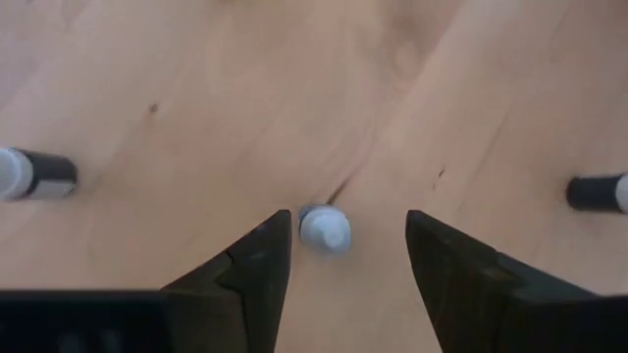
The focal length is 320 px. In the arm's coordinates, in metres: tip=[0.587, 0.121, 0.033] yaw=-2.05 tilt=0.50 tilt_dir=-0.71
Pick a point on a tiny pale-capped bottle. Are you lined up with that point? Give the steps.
Tiny pale-capped bottle: at (324, 227)
Going straight down, the gripper lands at: (340, 229)
Gap right in the image ≈ -0.006 m
Gap up in the image ≈ 0.000 m
Image right, in the arm's axes = (cos(yaw), sin(yaw)) = (cos(-2.05), sin(-2.05)) = (-0.461, -0.887)
Image up, in the arm's axes = (-sin(yaw), cos(yaw)) = (0.887, -0.461)
Move = gap right × image right + gap up × image up = -0.006 × (-0.461, -0.887) + 0.000 × (0.887, -0.461) = (0.003, 0.005) m
Target = tip + move = (0.587, 0.121) + (0.003, 0.005) = (0.590, 0.126) m
Length of the move = √(0.003² + 0.005²) = 0.006 m
Lined up (within 0.02 m)? 0.006 < 0.02, so yes
